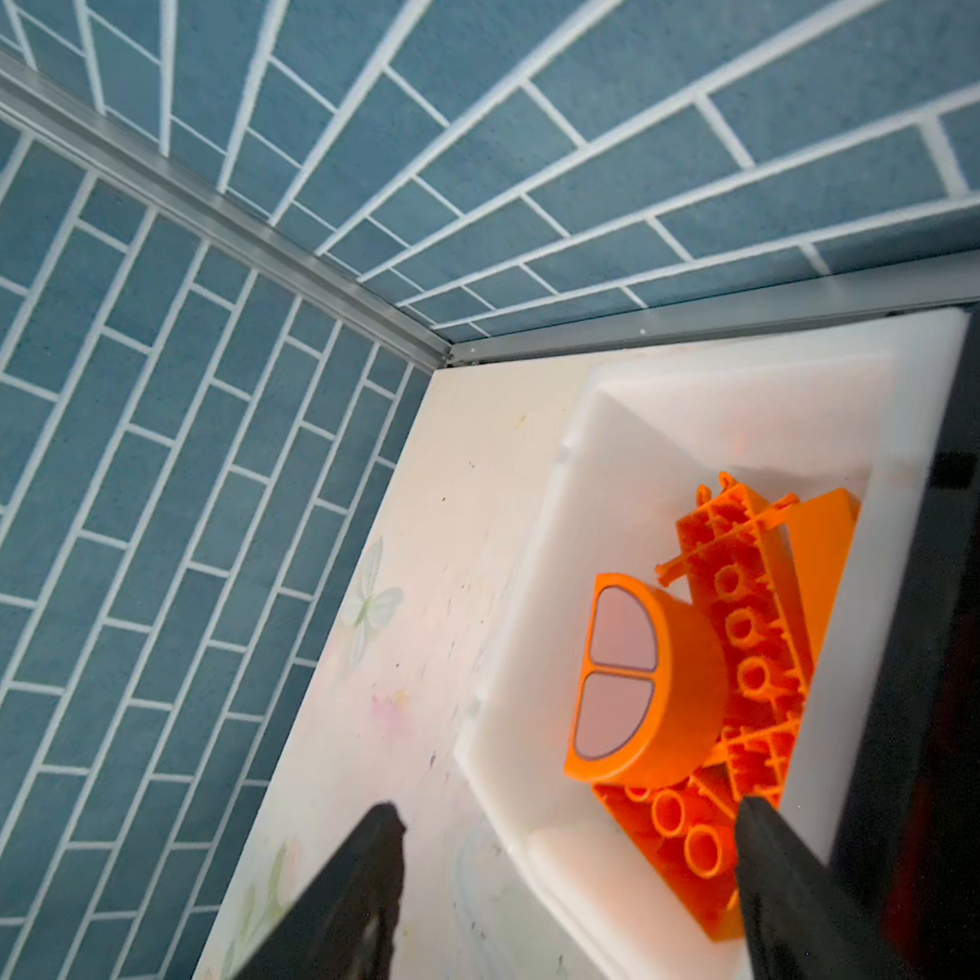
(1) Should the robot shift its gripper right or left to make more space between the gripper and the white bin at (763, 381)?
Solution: left
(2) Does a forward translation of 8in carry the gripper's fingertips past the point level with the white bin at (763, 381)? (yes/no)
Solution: yes
